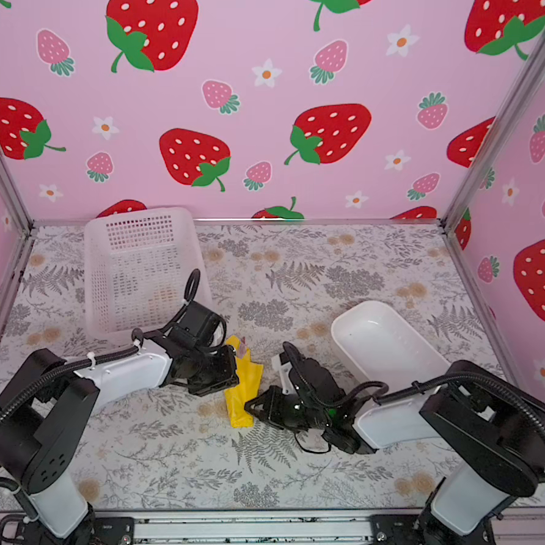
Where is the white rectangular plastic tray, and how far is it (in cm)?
(367, 338), 100.7 cm
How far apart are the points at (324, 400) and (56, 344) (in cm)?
60.9
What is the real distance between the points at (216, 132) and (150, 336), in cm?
58.2
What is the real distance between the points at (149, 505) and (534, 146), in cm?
106.4
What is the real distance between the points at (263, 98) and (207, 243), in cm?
39.5
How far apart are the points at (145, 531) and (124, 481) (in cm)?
9.3
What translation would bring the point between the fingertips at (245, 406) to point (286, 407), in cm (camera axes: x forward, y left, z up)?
-9.4, -6.6, 2.9
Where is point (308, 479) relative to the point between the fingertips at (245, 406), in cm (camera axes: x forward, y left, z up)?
-8.3, -11.0, -10.8
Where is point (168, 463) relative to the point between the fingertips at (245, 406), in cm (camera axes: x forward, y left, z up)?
-6.0, 14.9, -8.8
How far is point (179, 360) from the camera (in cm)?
68.1
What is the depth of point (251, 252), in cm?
117.8
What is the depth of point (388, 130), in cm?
107.0
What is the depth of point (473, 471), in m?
0.501
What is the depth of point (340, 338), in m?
0.966
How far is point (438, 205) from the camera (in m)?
1.247
